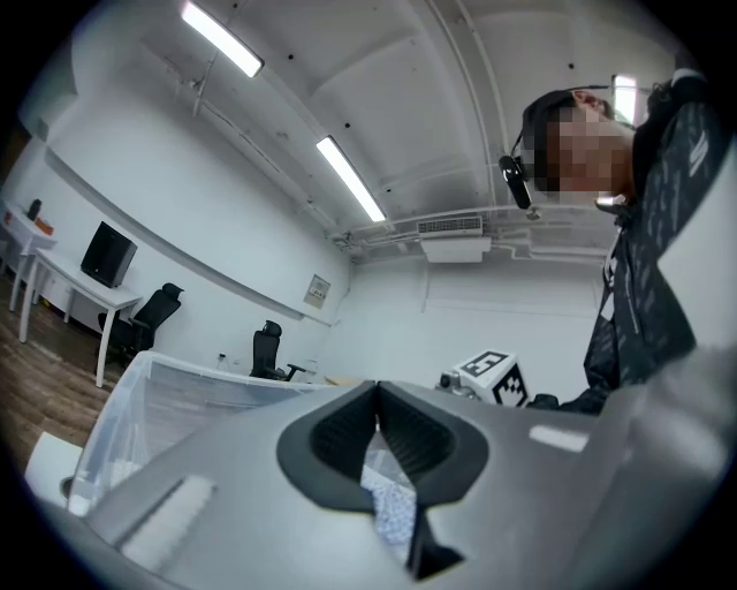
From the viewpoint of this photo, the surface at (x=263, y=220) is 90 inches away.
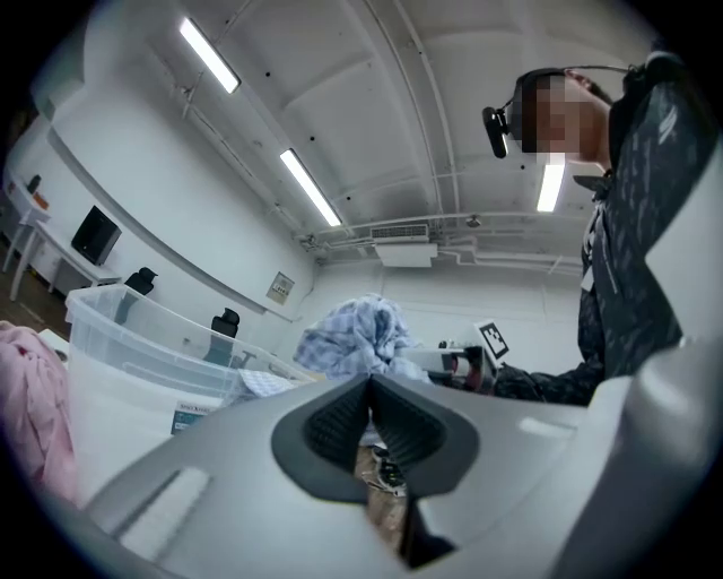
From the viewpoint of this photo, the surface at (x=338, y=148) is 76 inches away.
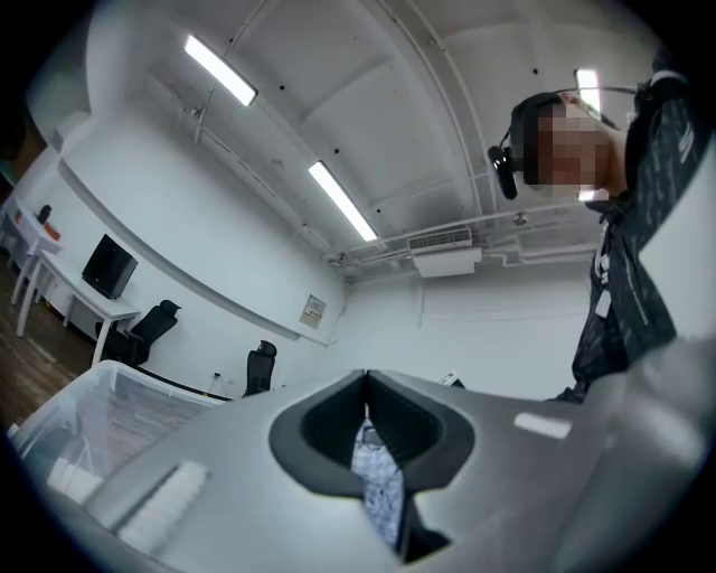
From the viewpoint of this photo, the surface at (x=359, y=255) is 135 inches away.
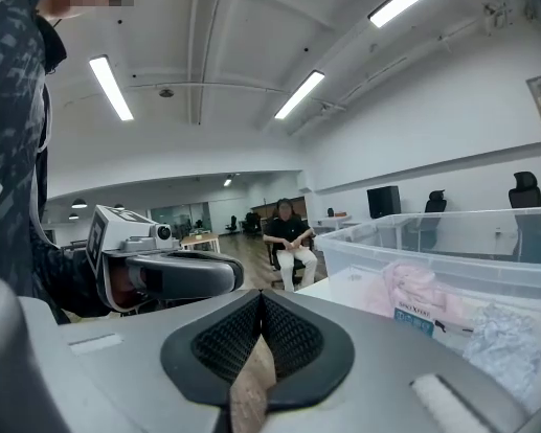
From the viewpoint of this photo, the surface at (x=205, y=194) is 202 inches away.
